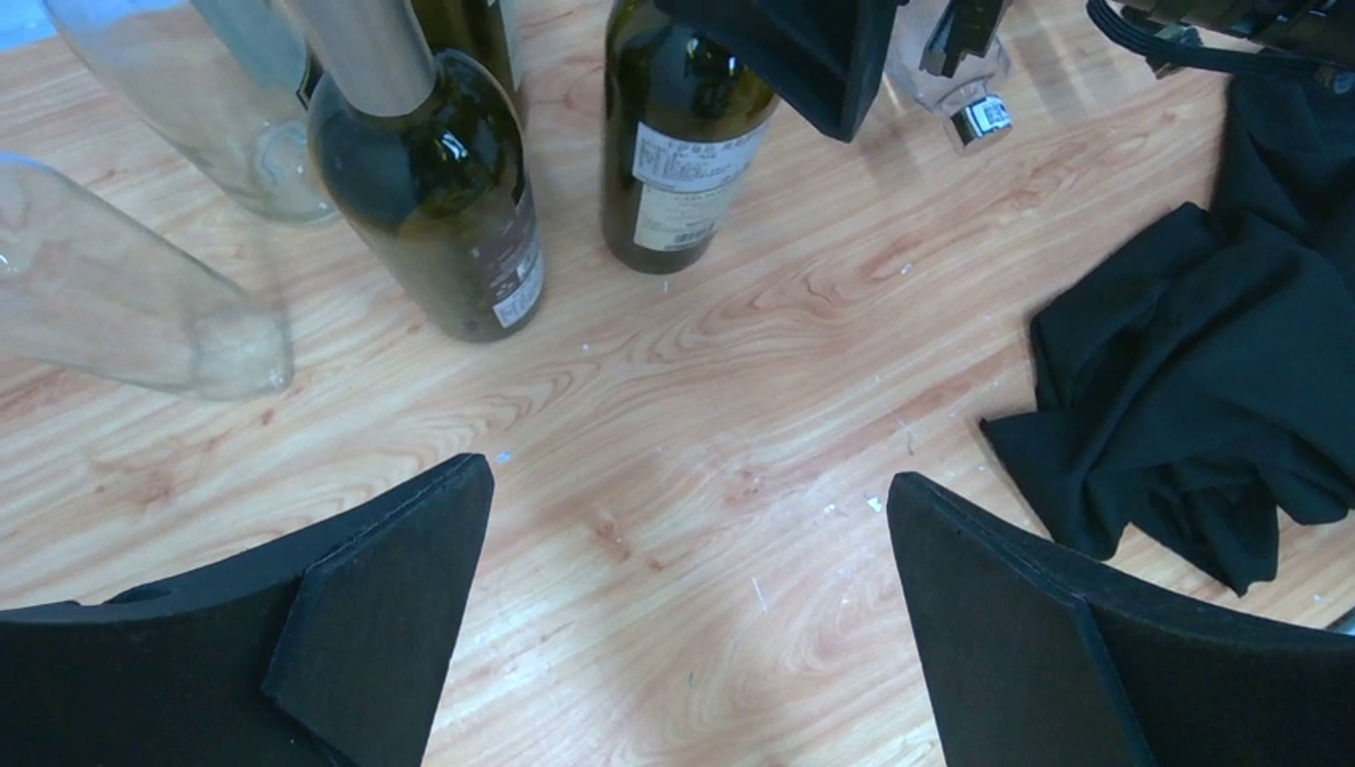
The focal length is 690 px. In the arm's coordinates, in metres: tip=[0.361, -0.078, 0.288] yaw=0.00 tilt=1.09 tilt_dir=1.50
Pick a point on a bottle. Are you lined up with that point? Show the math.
Bottle: pixel (689, 99)
Where the gripper would land if lowered vertically: (632, 515)
Offset right in the image ≈ 0.007 m
Offset up in the image ≈ 0.143 m
Image right, in the arm's axes = (cos(yaw), sin(yaw)) = (cos(0.00), sin(0.00)) = (1.000, 0.000)
Image up, in the arm's axes = (-sin(yaw), cos(yaw)) = (0.000, 1.000)
Move = offset right · image right + offset up · image up = 0.007 · (1.000, 0.000) + 0.143 · (0.000, 1.000) = (0.007, 0.143) m
Goal = tip + move = (0.361, -0.078) + (0.007, 0.143) = (0.368, 0.065) m
Distance to move = √(0.007² + 0.143²) = 0.143 m
Lined up (within 0.02 m)? 0.143 ≥ 0.02, so no
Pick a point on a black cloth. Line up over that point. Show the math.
Black cloth: pixel (1188, 430)
Where the gripper would land if lowered vertically: (632, 515)
Offset right in the image ≈ 0.327 m
Offset up in the image ≈ 0.055 m
Image right, in the arm's axes = (cos(yaw), sin(yaw)) = (cos(0.00), sin(0.00)) = (1.000, 0.000)
Image up, in the arm's axes = (-sin(yaw), cos(yaw)) = (0.000, 1.000)
Move = offset right · image right + offset up · image up = 0.327 · (1.000, 0.000) + 0.055 · (0.000, 1.000) = (0.327, 0.055) m
Goal = tip + move = (0.361, -0.078) + (0.327, 0.055) = (0.688, -0.023) m
Distance to move = √(0.327² + 0.055²) = 0.332 m
Lined up before moving (within 0.02 m)? 0.332 ≥ 0.02, so no
